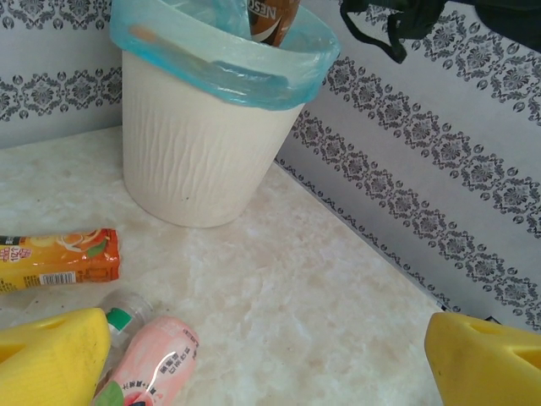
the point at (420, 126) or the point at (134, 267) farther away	the point at (420, 126)
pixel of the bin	(199, 161)
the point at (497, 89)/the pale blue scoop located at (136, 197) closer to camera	not in this picture
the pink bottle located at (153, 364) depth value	31 cm
